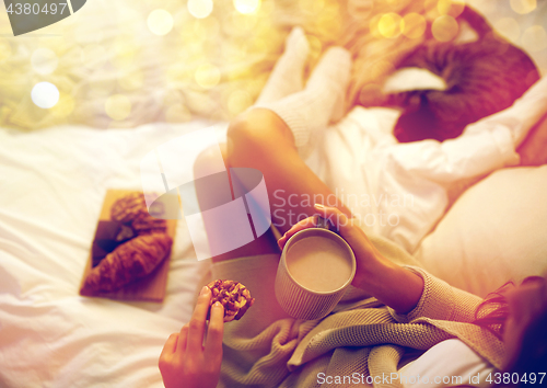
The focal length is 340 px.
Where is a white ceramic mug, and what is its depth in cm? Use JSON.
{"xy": [314, 273], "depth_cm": 35.2}
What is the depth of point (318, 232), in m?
0.369
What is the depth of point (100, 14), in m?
0.761
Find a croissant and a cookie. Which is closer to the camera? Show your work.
Croissant: at (128, 263), depth ≈ 51.9 cm
Cookie: at (230, 298), depth ≈ 39.7 cm
Compare the depths: 39.7 < 51.9
Closer to the camera: cookie
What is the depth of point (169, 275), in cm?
56.5
